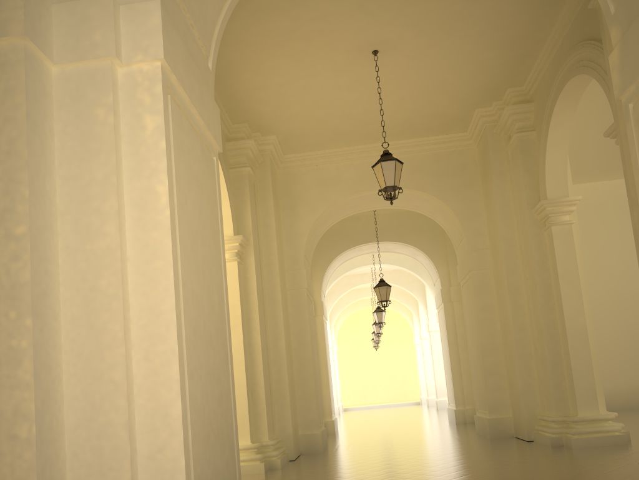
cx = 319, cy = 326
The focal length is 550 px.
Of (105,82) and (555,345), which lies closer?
(105,82)

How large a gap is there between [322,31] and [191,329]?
6.31 metres

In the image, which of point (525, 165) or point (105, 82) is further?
point (525, 165)

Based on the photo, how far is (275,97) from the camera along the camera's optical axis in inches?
387

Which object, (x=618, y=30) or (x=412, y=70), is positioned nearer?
(x=618, y=30)

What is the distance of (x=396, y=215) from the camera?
54.7 feet

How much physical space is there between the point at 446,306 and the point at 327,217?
209 inches

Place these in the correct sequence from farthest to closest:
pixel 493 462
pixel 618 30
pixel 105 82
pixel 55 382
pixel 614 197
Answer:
pixel 614 197 → pixel 493 462 → pixel 618 30 → pixel 105 82 → pixel 55 382

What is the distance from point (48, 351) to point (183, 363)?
2.59ft

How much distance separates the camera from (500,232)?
35.6 feet

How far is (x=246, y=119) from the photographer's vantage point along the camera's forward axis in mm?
10507

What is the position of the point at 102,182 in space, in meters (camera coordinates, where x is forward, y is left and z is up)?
(3.50, 1.39, 0.92)

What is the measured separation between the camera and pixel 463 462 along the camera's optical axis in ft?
28.0

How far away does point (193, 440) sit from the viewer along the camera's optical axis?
3565mm

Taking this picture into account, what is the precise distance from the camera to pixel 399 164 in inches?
333

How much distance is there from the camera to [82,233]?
3.47m

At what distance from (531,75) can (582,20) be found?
2.00 m

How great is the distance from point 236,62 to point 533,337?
7148mm

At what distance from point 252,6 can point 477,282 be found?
696cm

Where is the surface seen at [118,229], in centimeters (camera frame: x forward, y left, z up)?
(345, 127, 62)

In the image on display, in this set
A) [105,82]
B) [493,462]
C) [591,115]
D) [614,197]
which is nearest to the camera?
[105,82]

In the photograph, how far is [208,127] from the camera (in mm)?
4625

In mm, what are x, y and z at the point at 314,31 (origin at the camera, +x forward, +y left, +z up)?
(8138, 79, 4397)
